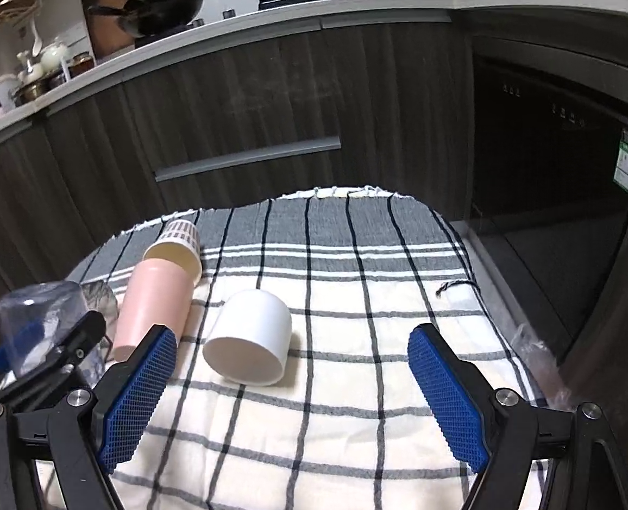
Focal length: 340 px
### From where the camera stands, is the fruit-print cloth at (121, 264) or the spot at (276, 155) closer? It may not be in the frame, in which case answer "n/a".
n/a

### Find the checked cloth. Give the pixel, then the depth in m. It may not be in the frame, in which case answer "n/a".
(341, 408), 0.244 m

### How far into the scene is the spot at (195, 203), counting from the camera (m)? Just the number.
1.027

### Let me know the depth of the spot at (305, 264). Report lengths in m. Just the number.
0.400

